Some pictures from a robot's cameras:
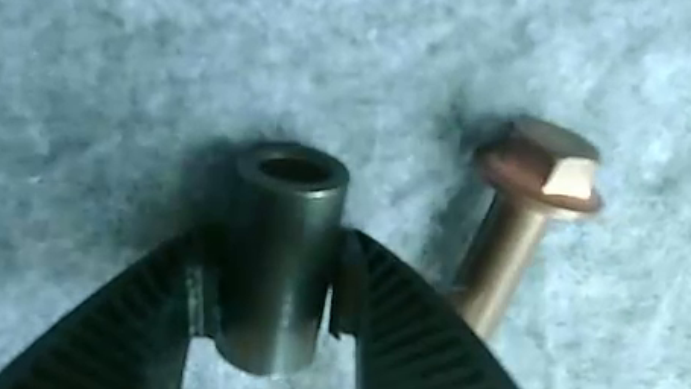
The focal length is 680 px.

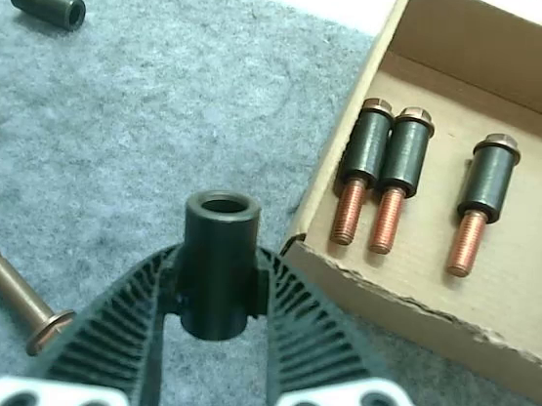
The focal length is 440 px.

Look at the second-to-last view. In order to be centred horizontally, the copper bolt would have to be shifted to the left.
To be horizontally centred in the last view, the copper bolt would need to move left.
